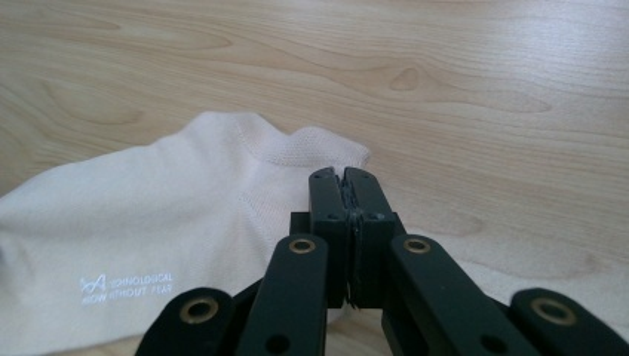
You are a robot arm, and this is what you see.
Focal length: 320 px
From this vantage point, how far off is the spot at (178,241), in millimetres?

Roughly 120 millimetres from the viewpoint.

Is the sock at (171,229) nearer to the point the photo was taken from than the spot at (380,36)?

yes

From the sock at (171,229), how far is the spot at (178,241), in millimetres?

It's about 7 millimetres.

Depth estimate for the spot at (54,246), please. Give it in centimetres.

Estimated at 13.0 centimetres.

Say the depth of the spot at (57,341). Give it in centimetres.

Around 12.0 centimetres.

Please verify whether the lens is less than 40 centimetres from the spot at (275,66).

yes

